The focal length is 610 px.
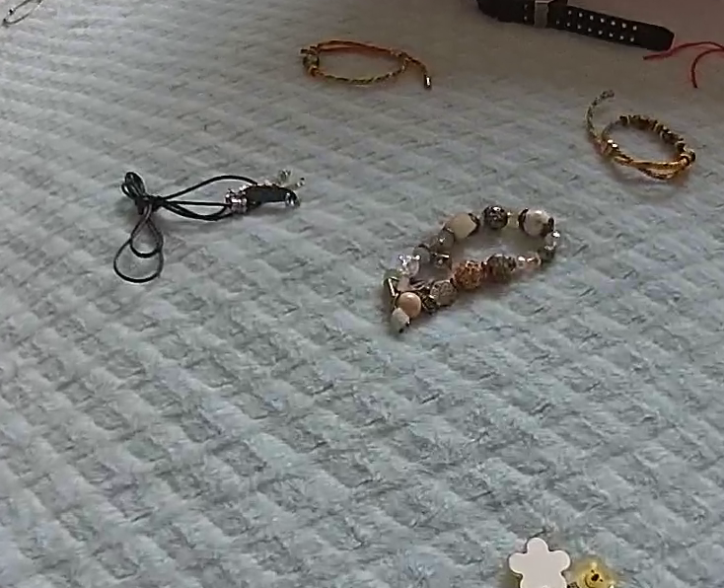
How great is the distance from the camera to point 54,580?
178 mm

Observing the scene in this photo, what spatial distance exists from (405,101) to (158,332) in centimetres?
17.6

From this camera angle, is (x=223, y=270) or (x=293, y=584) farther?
(x=223, y=270)

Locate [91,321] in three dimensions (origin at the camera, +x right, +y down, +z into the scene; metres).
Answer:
(-0.118, 0.007, 0.248)

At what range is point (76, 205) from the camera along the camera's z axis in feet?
0.975

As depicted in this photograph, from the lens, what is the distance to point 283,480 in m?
0.195

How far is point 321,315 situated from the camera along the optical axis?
0.769ft

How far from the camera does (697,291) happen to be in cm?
22.6

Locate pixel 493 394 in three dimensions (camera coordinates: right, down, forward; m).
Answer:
(0.046, 0.034, 0.207)

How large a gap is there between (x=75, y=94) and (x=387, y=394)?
32.3cm

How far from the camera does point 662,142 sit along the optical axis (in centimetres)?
28.6

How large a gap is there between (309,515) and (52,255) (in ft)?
0.627

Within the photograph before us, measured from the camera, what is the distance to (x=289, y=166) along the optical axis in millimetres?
292

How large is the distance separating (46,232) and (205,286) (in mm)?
113

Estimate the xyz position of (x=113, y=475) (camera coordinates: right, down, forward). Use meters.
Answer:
(-0.092, 0.062, 0.202)

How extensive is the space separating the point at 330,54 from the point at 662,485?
0.299m

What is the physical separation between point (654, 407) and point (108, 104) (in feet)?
1.164

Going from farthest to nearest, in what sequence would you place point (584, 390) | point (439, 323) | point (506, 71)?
point (506, 71) → point (439, 323) → point (584, 390)

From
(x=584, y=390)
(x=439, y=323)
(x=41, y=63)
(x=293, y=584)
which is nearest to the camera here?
(x=293, y=584)

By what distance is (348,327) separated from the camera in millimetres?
229

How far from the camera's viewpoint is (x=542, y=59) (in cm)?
33.7

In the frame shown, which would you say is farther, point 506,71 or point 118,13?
point 118,13

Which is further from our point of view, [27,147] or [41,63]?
[41,63]
